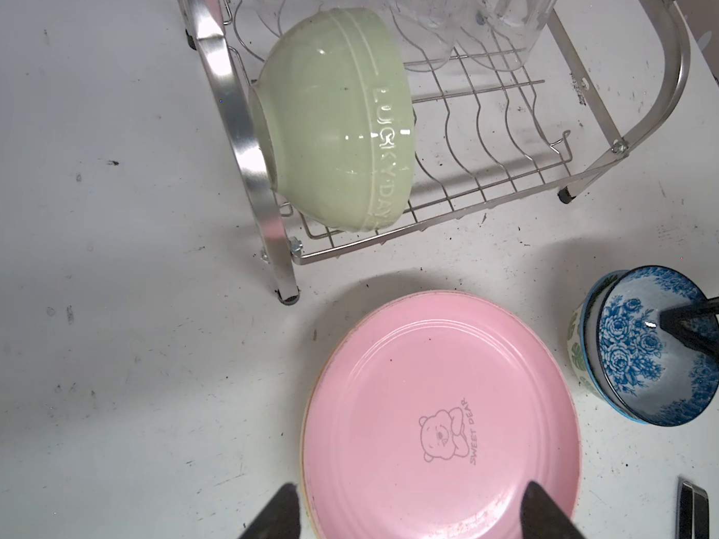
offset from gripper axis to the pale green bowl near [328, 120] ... 0.04 m to the left, 0.08 m up
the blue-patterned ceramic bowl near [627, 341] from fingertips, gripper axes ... 0.20 m to the right, 0.09 m down, 0.20 m forward
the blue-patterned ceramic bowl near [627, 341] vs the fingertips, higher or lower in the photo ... higher
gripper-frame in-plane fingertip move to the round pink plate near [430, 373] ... 0.02 m to the right, 0.08 m down
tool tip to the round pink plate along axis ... 0.16 m
